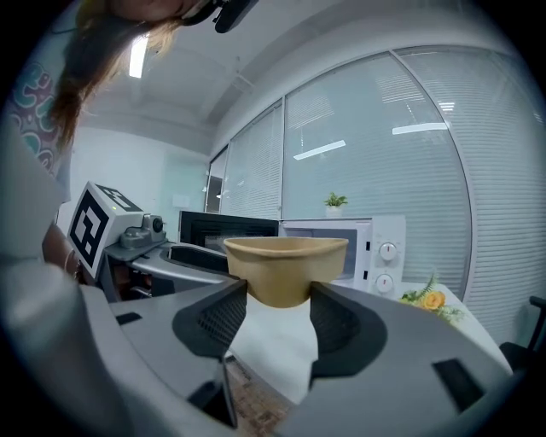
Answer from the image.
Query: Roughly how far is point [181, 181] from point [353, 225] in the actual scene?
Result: Roughly 105 inches.
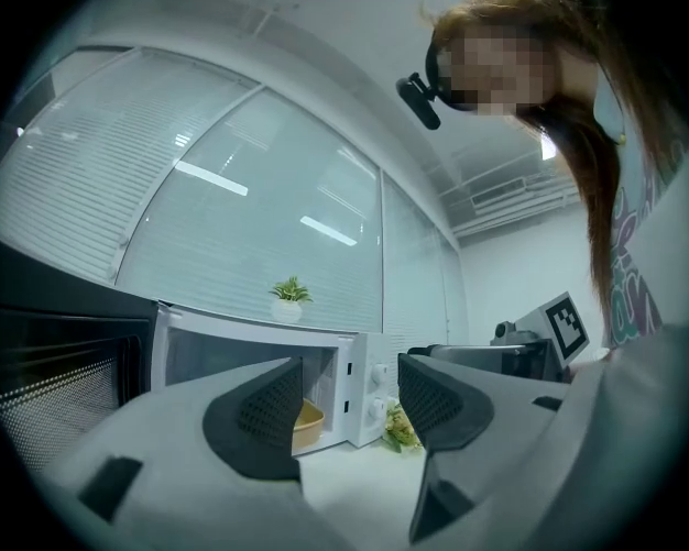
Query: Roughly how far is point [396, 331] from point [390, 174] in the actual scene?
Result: Roughly 52 inches.
